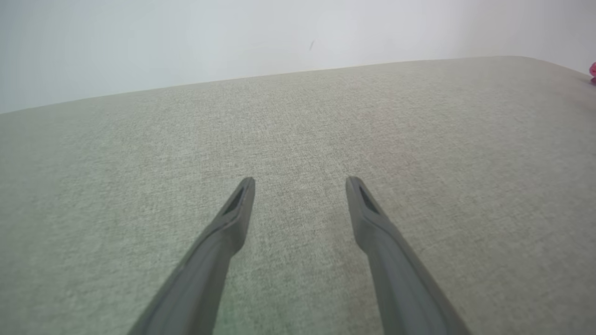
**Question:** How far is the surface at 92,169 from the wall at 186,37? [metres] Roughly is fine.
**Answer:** 0.35 metres

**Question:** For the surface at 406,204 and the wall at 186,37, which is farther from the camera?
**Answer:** the wall at 186,37

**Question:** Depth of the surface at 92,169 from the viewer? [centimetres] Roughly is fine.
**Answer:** 15 centimetres

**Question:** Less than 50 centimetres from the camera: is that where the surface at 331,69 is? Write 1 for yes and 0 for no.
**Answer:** 1

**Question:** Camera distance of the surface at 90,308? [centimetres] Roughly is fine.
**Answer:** 9 centimetres

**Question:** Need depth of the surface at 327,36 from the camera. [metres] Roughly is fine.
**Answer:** 0.46 metres

